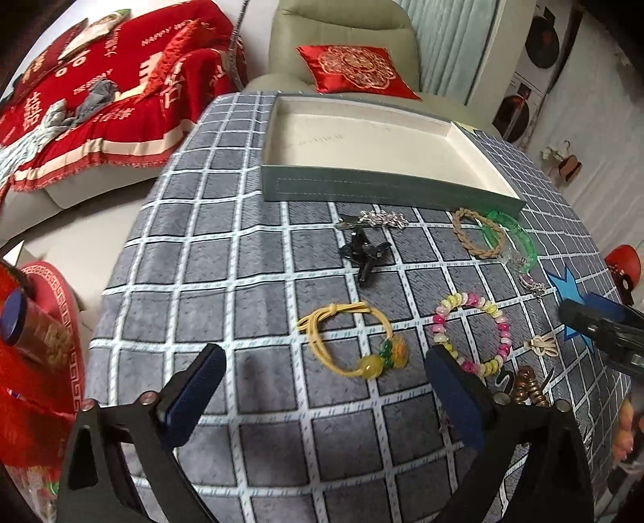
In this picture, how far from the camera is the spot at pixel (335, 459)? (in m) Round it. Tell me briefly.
It's roughly 0.10 meters from the lens.
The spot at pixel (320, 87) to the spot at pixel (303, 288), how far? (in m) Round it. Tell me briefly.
That's roughly 0.89 meters.
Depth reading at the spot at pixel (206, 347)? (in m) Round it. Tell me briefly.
I'd estimate 0.10 meters.
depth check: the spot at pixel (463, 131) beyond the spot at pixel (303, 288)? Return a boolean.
true
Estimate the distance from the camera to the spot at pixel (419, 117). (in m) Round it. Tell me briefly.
I'd say 0.32 meters.
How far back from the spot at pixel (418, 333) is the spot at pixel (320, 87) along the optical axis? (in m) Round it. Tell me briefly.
Roughly 0.57 meters.
